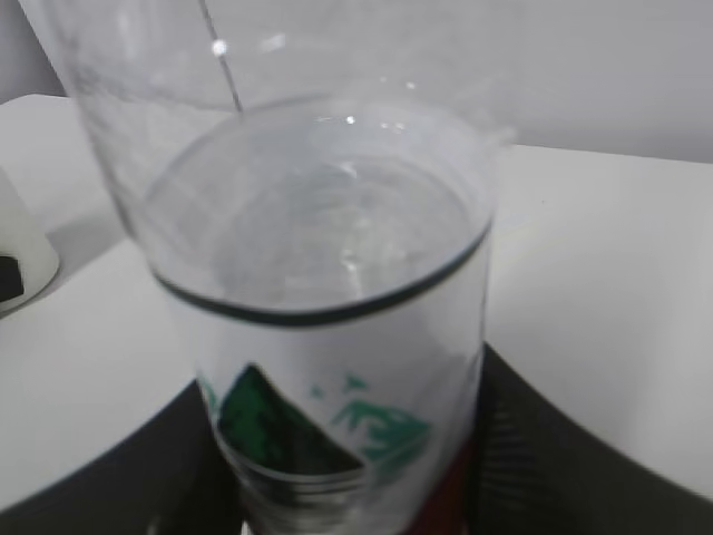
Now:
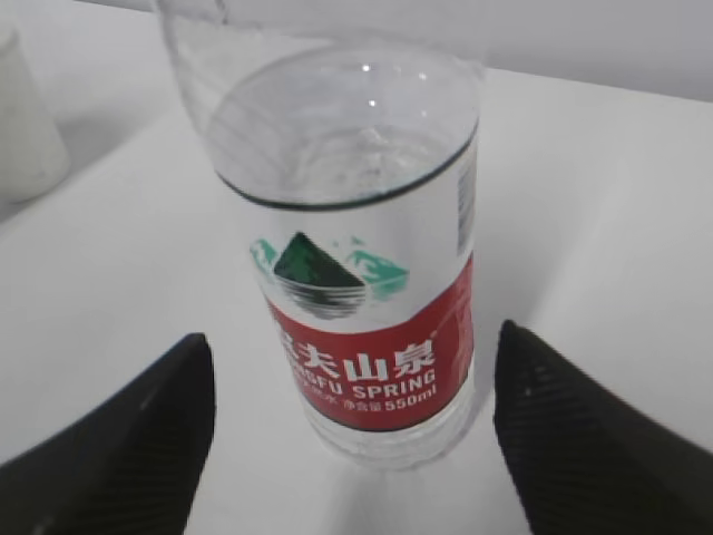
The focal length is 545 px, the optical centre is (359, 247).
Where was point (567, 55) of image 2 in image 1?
[614, 116]
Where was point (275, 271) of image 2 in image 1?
moved
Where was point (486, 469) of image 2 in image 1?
out of view
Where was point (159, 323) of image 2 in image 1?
hidden
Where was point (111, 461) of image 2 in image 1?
on the gripper
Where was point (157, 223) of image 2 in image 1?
[132, 337]
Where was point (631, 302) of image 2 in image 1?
out of view
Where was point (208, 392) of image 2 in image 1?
on the gripper
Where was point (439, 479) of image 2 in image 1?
out of view
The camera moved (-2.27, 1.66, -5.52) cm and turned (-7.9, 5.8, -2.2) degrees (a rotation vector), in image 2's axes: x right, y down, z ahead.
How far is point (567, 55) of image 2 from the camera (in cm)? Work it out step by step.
In image 1: (614, 116)
Lens distortion: small
With the camera's turn undone = (614, 116) rotated by (7.9, -5.8, 2.2) degrees = (565, 50)
Shift in y = 50 - 55 = -5 px, too small to triangulate
Depth ≈ 36.7 cm
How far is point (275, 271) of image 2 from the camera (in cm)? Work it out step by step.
In image 1: it moved, so can't triangulate
Depth ≈ 12.9 cm
